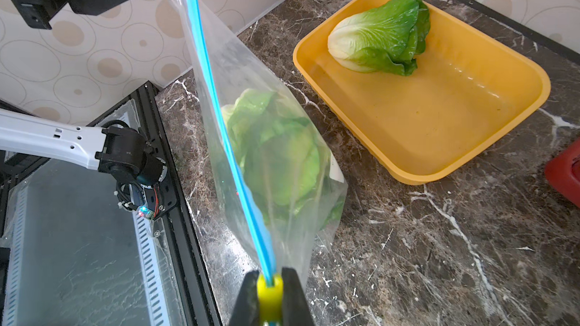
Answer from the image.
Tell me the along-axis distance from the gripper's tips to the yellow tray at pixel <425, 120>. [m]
Roughly 0.34 metres ahead of the tips.
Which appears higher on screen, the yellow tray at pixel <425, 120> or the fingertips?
The yellow tray at pixel <425, 120> is higher in the frame.
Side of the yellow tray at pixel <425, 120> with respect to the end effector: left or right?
It's right for the yellow tray at pixel <425, 120>.
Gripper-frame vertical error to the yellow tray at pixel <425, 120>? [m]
You'd move 0.06 metres down.
